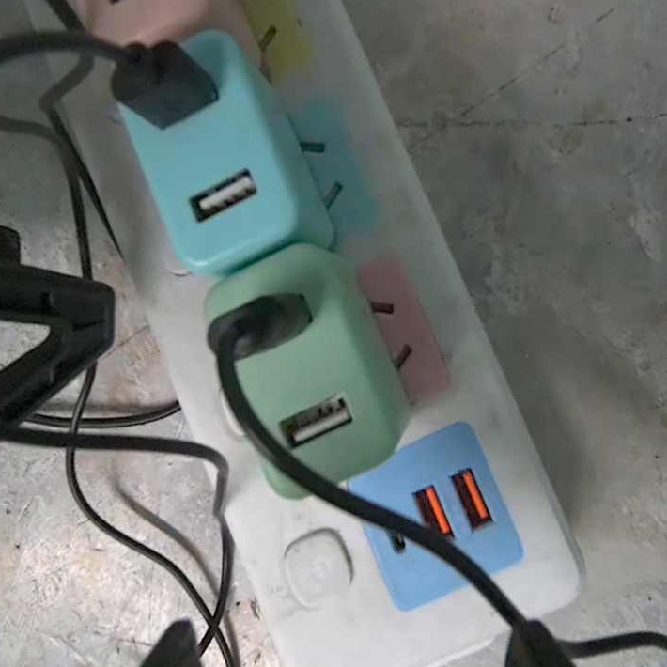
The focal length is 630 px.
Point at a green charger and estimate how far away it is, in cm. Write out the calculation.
Location: (321, 386)
Edge pixels: (263, 258), (367, 470)
Size in pixels = √((367 - 263)² + (470 - 258)²) = 236 px
True size ≈ 4.0 cm
Depth = focal length · true size / size in pixels = 630 · 4.0 / 236 = 10.7 cm
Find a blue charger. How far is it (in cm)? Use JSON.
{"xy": [227, 175], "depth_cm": 11.7}
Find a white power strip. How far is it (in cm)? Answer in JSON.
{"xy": [347, 641], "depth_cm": 15.6}
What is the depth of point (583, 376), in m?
0.182
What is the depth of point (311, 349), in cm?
11.5
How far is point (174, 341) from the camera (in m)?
0.163
